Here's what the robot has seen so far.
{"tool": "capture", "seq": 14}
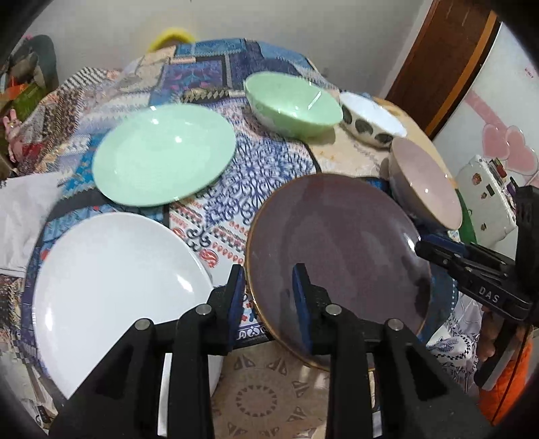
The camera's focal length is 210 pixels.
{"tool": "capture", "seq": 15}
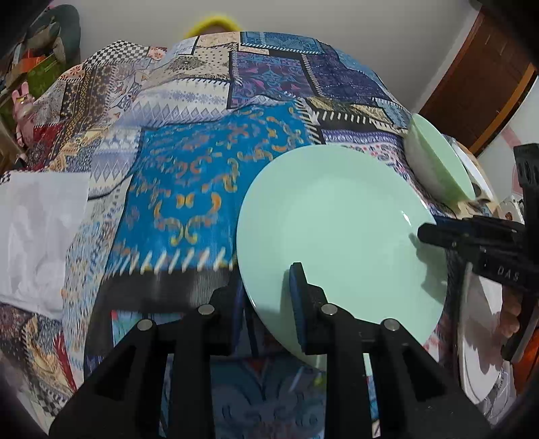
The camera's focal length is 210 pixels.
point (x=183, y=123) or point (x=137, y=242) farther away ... Point (x=183, y=123).
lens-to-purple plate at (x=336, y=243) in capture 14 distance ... 167 mm.
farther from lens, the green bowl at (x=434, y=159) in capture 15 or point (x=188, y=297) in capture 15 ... The green bowl at (x=434, y=159) in capture 15.
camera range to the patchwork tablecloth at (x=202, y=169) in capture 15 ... 155 mm.
